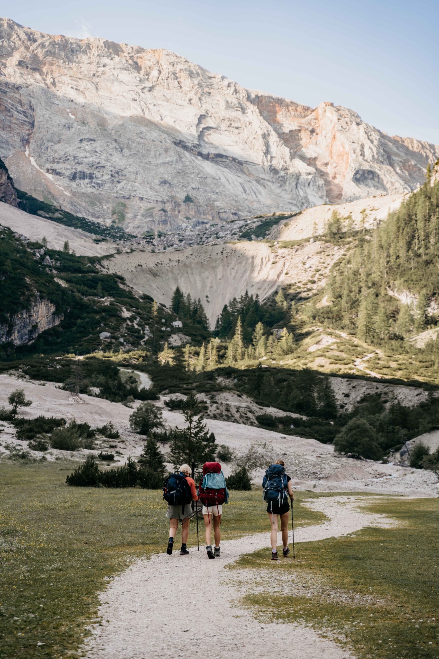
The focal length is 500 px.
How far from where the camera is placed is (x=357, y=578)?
841 cm

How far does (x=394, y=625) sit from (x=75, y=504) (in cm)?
1294

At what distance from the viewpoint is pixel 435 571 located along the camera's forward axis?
909 centimetres

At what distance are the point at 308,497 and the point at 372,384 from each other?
54.1 meters

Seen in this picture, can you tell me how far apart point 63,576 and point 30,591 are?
1096mm

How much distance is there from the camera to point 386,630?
19.6 ft

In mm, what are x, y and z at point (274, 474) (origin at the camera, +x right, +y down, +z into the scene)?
(1218, 3233, 11086)

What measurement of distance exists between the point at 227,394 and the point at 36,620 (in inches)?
2434

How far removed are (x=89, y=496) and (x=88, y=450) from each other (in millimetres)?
17723

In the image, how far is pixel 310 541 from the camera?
1320 centimetres

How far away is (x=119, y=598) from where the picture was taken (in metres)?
7.23

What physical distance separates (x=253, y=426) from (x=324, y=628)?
175ft

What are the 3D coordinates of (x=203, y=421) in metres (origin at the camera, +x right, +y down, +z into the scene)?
(-1.88, 10.48, 56.56)

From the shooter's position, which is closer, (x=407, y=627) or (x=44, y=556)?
(x=407, y=627)

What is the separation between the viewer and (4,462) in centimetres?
2867

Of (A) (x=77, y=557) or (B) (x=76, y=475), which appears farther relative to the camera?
(B) (x=76, y=475)

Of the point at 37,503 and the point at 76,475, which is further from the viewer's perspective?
the point at 76,475

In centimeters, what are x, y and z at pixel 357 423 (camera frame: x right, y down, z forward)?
(1535, 1052, 5534)

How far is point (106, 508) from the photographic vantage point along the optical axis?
16.7m

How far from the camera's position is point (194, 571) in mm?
9273

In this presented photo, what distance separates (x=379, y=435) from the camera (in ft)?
195

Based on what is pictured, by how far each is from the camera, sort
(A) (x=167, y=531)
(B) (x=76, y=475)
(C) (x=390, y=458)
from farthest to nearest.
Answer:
(C) (x=390, y=458) → (B) (x=76, y=475) → (A) (x=167, y=531)

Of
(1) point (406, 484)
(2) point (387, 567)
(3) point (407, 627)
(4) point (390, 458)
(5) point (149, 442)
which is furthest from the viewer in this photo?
(4) point (390, 458)
